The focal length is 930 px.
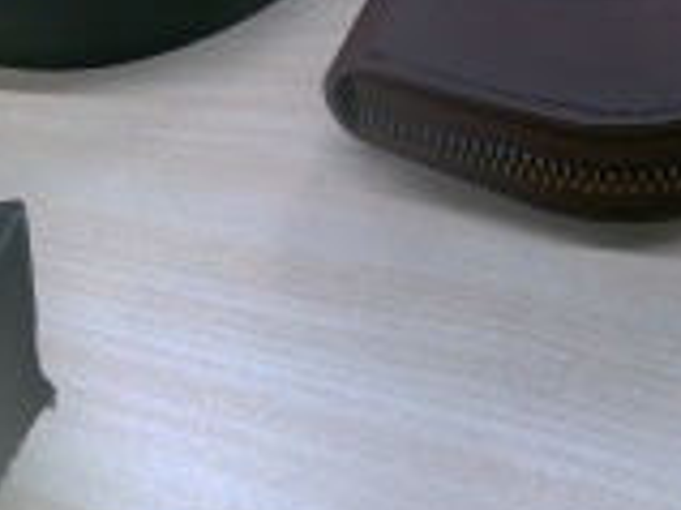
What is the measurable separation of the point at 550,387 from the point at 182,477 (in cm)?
6.5

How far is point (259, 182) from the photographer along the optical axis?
19.5cm

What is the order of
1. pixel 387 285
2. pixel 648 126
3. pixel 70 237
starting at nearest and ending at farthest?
pixel 648 126 < pixel 387 285 < pixel 70 237

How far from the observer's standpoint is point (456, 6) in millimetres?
173

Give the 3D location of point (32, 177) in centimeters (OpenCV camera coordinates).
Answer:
(-7.1, -1.8, 21.1)

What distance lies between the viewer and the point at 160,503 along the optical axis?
0.163 meters

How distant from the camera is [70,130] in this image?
21.6 centimetres

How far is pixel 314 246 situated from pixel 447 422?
0.045m

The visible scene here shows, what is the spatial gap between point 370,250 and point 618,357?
50 millimetres

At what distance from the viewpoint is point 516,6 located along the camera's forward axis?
170 millimetres

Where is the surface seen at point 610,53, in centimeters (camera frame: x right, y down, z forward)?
(4.6, -3.5, 16.0)

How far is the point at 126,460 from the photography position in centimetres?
16.9

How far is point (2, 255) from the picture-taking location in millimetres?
90

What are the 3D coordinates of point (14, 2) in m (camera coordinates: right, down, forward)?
(-0.075, -0.058, 0.209)

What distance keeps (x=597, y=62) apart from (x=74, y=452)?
0.382 ft

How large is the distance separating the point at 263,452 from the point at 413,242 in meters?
0.048

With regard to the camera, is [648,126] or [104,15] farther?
[104,15]

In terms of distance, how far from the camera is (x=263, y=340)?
17.6 cm

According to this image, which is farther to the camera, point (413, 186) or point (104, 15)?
point (104, 15)

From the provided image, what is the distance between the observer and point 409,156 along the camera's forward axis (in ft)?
0.603

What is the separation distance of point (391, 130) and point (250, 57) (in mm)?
52

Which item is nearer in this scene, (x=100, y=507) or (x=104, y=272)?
(x=100, y=507)

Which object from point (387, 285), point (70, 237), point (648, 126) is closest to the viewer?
point (648, 126)
